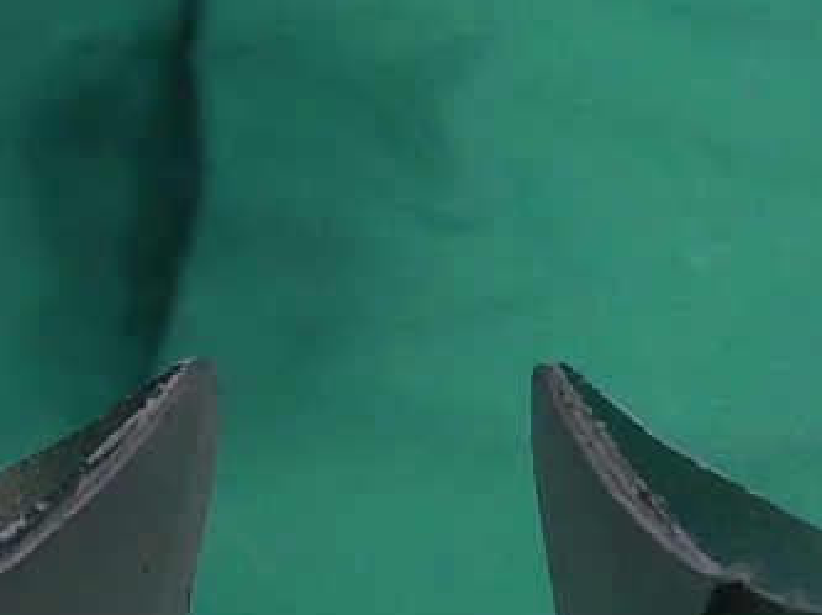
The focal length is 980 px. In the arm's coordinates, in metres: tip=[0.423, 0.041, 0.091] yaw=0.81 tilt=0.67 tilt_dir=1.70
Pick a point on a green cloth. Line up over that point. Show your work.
Green cloth: pixel (433, 28)
Spot straight below the gripper: (257, 251)
Offset right in the image ≈ 0.040 m
Offset up in the image ≈ 0.042 m
Image right, in the arm's axes = (cos(yaw), sin(yaw)) = (cos(0.81), sin(0.81)) = (0.689, 0.724)
Image up, in the arm's axes = (-sin(yaw), cos(yaw)) = (-0.724, 0.689)
Move = offset right · image right + offset up · image up = 0.040 · (0.689, 0.724) + 0.042 · (-0.724, 0.689) = (-0.003, 0.058) m
New position = tip + move = (0.423, 0.041) + (-0.003, 0.058) = (0.420, 0.099) m
Length of the move = √((-0.003)² + 0.058²) = 0.058 m
Lined up to begin with (within 0.02 m)? 0.058 ≥ 0.02, so no
